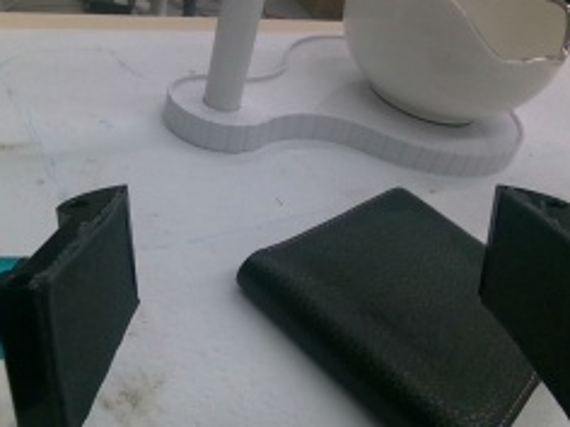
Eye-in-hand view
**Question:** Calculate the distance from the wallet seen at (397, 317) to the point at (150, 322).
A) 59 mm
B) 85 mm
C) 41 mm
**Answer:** B)

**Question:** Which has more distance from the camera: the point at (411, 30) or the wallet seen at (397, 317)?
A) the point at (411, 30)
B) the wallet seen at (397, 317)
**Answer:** A)

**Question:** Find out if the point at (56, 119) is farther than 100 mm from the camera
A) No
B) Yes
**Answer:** B)

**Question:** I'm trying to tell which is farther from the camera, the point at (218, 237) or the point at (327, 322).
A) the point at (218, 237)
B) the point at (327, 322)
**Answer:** A)

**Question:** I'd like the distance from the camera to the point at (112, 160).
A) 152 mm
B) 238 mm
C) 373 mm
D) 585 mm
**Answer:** B)

